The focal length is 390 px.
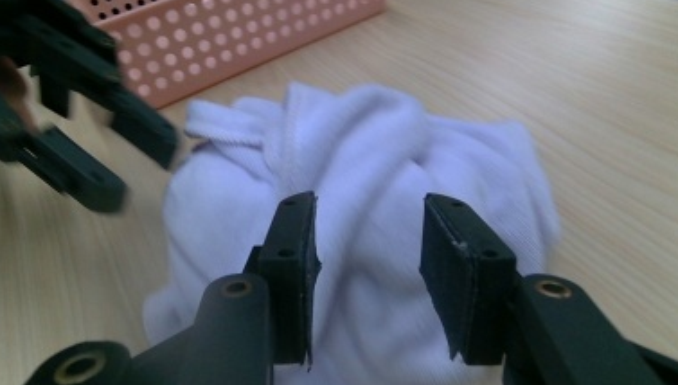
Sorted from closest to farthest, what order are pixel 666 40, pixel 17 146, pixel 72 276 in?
pixel 17 146
pixel 72 276
pixel 666 40

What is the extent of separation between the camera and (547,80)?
0.306 m

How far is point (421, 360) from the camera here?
150mm

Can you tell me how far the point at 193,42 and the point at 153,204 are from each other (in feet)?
0.471

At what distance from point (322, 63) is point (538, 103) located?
0.606ft

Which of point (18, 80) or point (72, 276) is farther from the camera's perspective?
point (72, 276)

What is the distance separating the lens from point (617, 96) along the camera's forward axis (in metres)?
0.285

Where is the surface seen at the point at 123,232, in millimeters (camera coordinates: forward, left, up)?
(253, 141, -27)

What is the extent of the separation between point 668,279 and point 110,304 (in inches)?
11.55

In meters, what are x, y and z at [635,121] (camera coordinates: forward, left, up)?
(0.265, -0.201, 0.048)

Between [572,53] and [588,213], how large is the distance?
172 mm

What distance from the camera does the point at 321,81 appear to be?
342mm

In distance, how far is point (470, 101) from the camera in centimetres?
29.9

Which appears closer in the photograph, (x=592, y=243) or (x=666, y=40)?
(x=592, y=243)

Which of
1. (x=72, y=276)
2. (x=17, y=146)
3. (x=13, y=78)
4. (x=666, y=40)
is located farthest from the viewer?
(x=666, y=40)

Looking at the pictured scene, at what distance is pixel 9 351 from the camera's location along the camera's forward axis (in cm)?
20.7

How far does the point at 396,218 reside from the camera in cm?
14.4

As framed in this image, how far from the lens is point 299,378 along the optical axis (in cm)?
16.2

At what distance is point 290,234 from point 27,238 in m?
0.270

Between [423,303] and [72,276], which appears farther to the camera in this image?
[72,276]

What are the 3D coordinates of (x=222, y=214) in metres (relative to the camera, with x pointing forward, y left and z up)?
(0.161, 0.048, -0.009)

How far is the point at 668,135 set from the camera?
0.830ft

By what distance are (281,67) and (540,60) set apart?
0.223 meters
